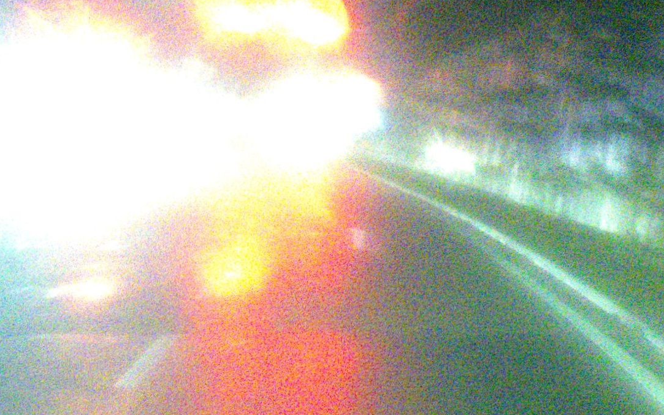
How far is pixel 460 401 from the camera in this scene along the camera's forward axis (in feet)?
36.9

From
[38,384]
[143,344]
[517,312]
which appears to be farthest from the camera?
[517,312]

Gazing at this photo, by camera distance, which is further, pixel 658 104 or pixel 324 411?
pixel 658 104

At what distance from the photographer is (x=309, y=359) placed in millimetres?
12992

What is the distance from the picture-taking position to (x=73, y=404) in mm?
11356

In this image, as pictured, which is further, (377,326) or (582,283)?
(582,283)

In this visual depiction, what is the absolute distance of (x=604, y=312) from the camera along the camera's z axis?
52.2 ft

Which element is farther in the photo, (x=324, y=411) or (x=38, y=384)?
(x=38, y=384)

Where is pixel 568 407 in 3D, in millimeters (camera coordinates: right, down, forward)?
(1261, 1062, 11196)

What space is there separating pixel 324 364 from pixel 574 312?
4010 mm

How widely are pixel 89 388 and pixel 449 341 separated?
3.71 meters

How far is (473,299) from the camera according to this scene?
1780 centimetres

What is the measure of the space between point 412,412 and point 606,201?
50.9ft

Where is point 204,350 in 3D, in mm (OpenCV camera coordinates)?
(-808, 900, 13372)

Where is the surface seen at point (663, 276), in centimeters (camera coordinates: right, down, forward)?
(285, 59, 1796)

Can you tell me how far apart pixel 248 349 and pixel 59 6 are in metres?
43.3

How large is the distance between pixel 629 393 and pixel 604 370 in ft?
2.70

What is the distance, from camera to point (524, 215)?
2916 centimetres

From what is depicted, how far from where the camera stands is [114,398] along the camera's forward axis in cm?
1135

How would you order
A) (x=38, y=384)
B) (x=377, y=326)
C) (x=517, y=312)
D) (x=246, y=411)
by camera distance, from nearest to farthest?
(x=246, y=411) → (x=38, y=384) → (x=377, y=326) → (x=517, y=312)

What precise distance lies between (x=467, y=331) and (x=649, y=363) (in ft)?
7.40

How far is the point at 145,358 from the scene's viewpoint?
42.7 feet

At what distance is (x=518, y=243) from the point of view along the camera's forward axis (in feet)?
82.2
